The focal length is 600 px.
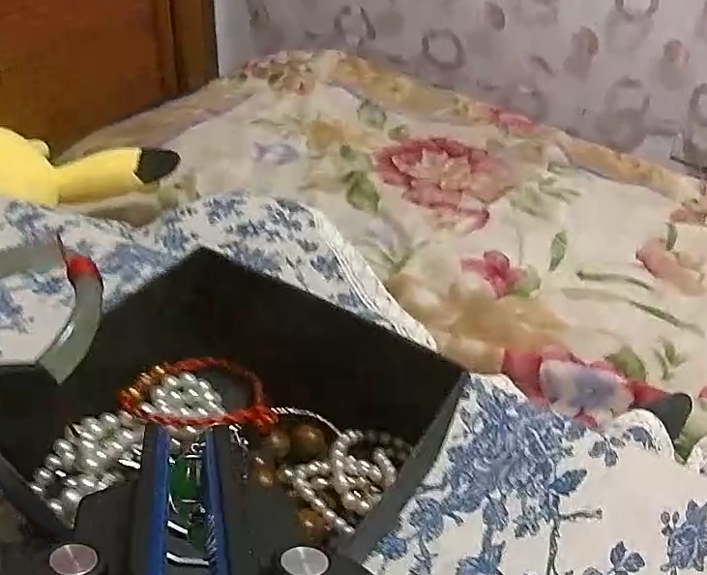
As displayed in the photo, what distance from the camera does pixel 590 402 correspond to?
24.67 inches

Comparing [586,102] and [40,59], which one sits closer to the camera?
[40,59]

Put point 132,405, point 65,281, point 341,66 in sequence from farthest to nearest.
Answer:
point 341,66 > point 65,281 > point 132,405

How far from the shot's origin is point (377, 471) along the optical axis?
0.22 meters

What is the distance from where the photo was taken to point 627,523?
0.731 feet

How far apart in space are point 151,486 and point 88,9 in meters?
1.15

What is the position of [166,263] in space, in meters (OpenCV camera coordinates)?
(-0.107, -0.014, 0.333)

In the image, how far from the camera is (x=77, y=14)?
3.162 ft

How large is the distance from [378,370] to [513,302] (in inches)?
23.10

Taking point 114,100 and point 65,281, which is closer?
point 65,281

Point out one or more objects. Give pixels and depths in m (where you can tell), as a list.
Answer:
- green pendant (185, 482)
- box (284, 322): 0.241 m

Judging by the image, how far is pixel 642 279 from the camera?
870 mm

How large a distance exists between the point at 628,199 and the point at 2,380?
1144mm

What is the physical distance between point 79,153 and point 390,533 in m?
0.90

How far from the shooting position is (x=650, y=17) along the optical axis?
1581mm

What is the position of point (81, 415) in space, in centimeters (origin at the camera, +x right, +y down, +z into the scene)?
(-10.7, 5.2, 21.8)

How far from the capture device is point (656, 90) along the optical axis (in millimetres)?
1701

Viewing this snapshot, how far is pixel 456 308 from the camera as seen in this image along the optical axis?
74.9cm
